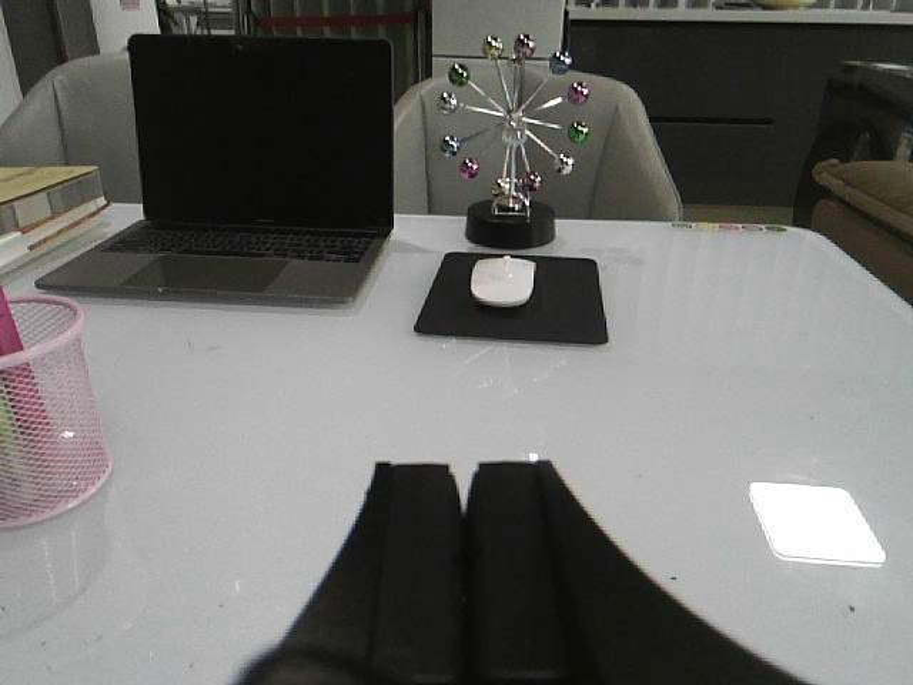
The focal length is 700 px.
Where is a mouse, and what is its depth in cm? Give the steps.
Pixel: (501, 278)
Endpoints: (470, 281), (534, 281)
Size in the image = 534 - 470 = 64 px
True size ≈ 5.9 cm
Distance from the camera = focal length × true size / size in the image = 700 × 5.9 / 64 = 64.5 cm
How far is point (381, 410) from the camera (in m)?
0.49
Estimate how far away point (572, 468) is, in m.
0.42
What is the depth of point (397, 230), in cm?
87.0
